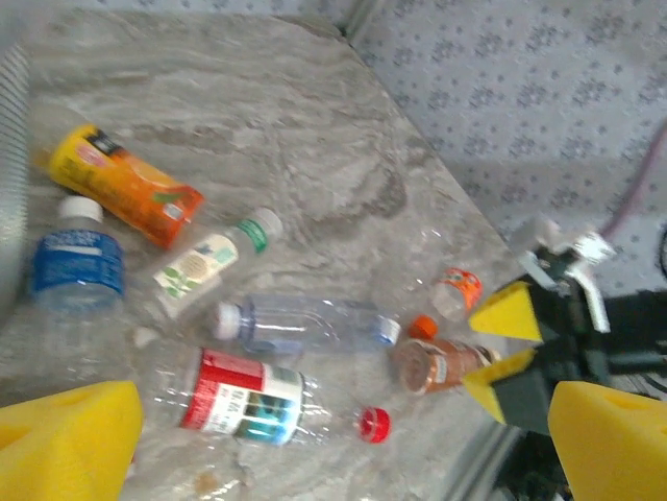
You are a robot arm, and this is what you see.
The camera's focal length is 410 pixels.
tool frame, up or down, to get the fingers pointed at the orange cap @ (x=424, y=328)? Down.
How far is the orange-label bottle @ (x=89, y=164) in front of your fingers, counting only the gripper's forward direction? 28.1 centimeters.
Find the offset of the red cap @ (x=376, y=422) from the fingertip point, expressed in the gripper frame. Right 3.2 centimeters, down 23.8 centimeters and forward 20.8 centimeters.
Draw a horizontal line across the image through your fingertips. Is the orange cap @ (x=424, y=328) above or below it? Above.
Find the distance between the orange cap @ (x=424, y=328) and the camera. 49.0 centimeters.
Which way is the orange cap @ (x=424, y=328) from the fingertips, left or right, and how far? Right 9.8 centimeters.
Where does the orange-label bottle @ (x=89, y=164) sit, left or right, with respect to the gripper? Left.
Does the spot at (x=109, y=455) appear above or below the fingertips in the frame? Below.
